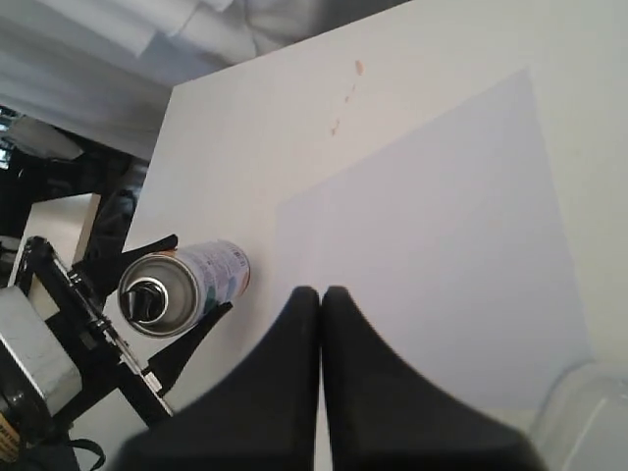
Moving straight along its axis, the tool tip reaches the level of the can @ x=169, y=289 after 175 mm.
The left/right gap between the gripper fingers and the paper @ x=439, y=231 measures 84 mm right.
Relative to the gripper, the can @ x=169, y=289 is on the left.
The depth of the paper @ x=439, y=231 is 321 mm.
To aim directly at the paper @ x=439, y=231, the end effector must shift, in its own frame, down.
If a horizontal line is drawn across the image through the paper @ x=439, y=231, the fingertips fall below it.
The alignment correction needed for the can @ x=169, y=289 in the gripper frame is 91 mm left and 80 mm down.
